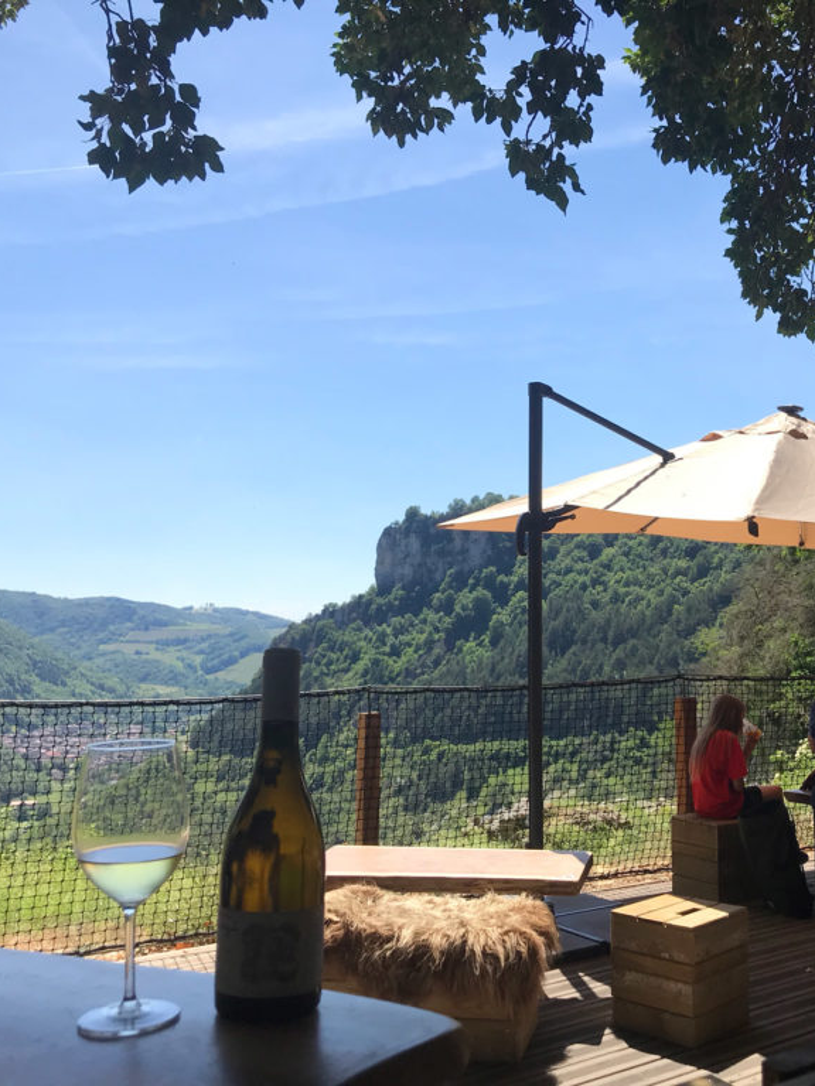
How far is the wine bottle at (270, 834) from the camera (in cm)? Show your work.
Edges: (277, 646), (266, 1021)
True size ≈ 35.4 cm
Size in the image = √((277 - 266)² + (1021 - 646)²) = 375 px
Focal length ≈ 1030 px
Distance = focal length × true size / size in the image = 1030 × 35.4 / 375 = 97.2 cm
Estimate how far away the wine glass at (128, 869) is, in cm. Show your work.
Edges: (130, 739), (130, 1038)
True size ≈ 27.3 cm
Size in the image = 1038 - 739 = 299 px
Distance = focal length × true size / size in the image = 1030 × 27.3 / 299 = 94.0 cm
